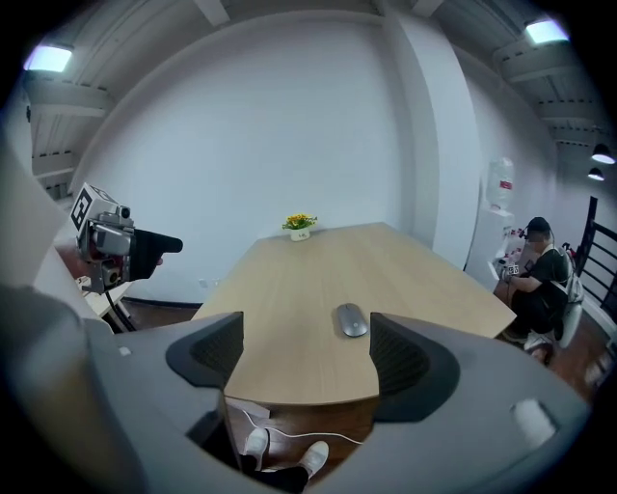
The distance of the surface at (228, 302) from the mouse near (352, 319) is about 42.2 cm.
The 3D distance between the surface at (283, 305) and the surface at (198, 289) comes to 145.6 cm.
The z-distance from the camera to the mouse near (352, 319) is 32.9 cm.
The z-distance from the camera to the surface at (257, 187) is 96.0 cm.
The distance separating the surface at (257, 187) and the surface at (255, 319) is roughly 87.3 cm.
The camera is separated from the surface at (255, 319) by 38.5 cm.
